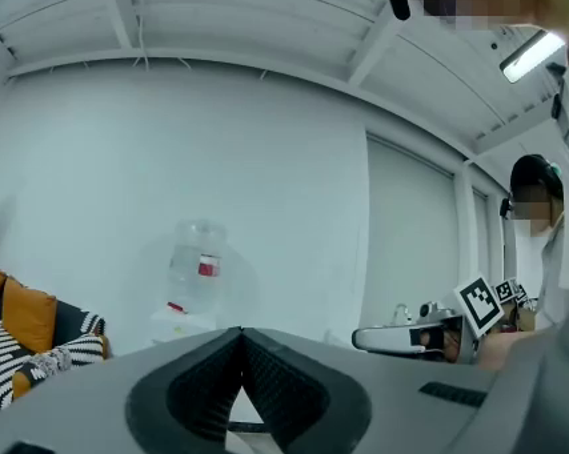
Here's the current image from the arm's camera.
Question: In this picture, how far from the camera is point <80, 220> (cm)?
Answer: 95.9

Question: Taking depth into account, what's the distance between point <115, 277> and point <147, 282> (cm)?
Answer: 23.2

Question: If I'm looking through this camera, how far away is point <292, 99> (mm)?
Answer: 1646

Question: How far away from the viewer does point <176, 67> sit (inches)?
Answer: 55.8

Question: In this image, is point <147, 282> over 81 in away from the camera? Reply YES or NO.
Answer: NO

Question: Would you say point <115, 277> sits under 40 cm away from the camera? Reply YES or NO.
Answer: NO

